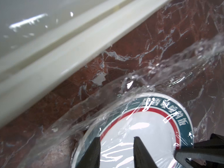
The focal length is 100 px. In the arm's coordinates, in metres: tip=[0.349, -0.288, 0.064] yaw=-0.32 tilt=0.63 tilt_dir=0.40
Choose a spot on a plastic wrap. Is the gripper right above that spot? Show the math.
Plastic wrap: pixel (174, 67)
Where the gripper would land: (105, 128)
Gap right in the picture ~ 0.162 m
Gap up in the picture ~ 0.079 m
Picture right, in the arm's axes = (cos(yaw), sin(yaw)) = (cos(-0.32), sin(-0.32)) = (0.949, -0.315)
Picture up, in the arm's axes = (-sin(yaw), cos(yaw)) = (0.315, 0.949)
Move = gap right * picture right + gap up * picture up = 0.162 * (0.949, -0.315) + 0.079 * (0.315, 0.949) = (0.179, 0.024) m
Target = tip + move = (0.349, -0.288) + (0.179, 0.024) = (0.528, -0.264) m
Distance to move = sqrt(0.179**2 + 0.024**2) = 0.181 m
Lined up (within 0.02 m)? 0.181 >= 0.02, so no
